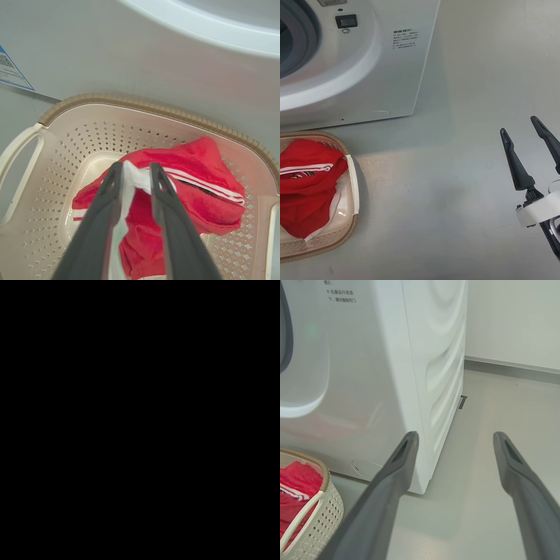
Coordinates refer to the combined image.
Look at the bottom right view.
* **the washing machine at [374, 358] observed depth:** 23.5 cm.
* **the basket at [331, 509] distance from viewpoint:** 40.5 cm.
* **true distance the spot at pixel [388, 420] to the spot at pixel [321, 426]:** 15.4 cm.
* **the wall at [549, 319] depth value:** 64.3 cm.
